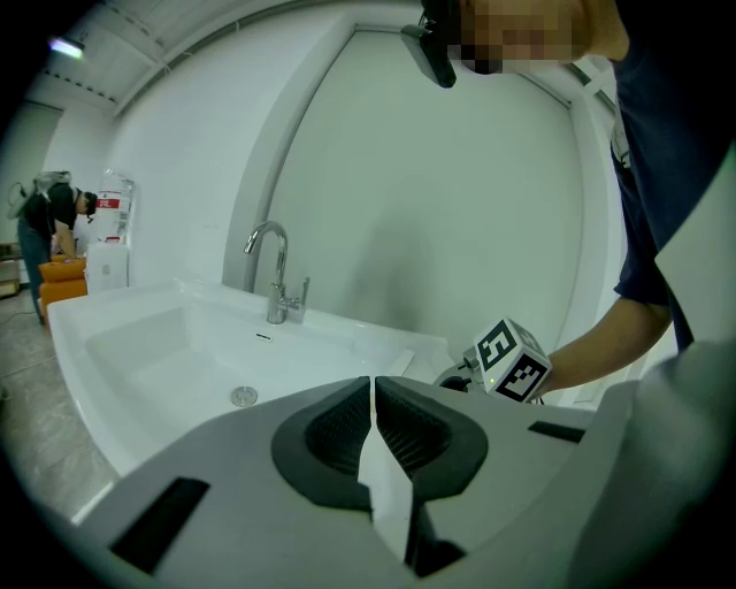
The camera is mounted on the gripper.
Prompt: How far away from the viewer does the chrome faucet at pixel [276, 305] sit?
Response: 434 mm

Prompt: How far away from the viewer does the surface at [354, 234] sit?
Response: 601 mm

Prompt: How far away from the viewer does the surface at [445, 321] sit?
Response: 624 mm

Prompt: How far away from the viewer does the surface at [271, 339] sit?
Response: 404 mm

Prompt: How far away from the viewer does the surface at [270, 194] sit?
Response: 592 mm

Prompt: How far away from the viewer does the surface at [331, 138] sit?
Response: 552 mm

